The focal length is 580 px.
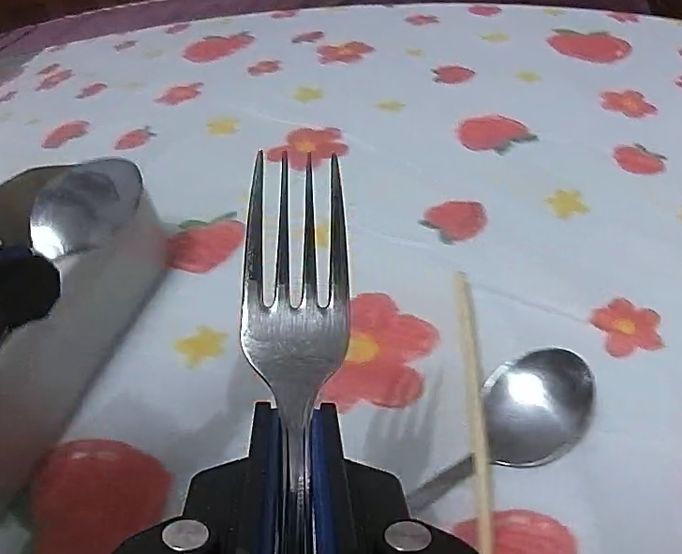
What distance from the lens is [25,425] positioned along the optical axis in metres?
0.220

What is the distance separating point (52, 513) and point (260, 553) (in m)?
0.183

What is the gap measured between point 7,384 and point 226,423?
9.6 cm

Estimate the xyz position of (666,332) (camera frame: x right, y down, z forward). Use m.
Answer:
(0.149, 0.025, 0.233)

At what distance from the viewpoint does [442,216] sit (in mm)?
313

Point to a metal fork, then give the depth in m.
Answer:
(296, 339), 0.138 m

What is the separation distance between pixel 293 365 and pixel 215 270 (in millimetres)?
186

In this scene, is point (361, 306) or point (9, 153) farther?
point (9, 153)

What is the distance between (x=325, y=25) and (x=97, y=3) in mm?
1185

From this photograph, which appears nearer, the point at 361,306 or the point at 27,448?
the point at 27,448

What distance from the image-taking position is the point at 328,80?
466 millimetres

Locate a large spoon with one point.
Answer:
[541, 404]

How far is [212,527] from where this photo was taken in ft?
0.270

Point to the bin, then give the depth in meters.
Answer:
(73, 362), 0.248 meters

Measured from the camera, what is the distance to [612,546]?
17.1 centimetres

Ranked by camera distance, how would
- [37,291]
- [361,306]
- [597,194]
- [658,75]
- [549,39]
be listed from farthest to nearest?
1. [549,39]
2. [658,75]
3. [597,194]
4. [361,306]
5. [37,291]

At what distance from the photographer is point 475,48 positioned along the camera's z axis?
477mm

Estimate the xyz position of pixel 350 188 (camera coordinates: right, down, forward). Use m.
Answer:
(0.006, -0.053, 0.345)

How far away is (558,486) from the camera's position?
0.193 metres

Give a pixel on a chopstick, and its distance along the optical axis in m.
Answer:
(476,390), 0.228 m

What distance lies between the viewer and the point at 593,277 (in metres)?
0.264
